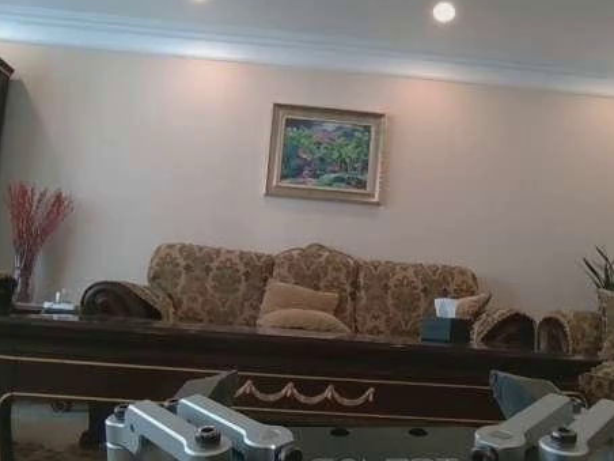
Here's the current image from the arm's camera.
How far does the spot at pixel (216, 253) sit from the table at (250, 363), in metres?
1.99 meters
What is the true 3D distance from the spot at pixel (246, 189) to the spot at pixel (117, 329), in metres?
2.37 meters
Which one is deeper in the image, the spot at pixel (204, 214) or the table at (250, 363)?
the spot at pixel (204, 214)
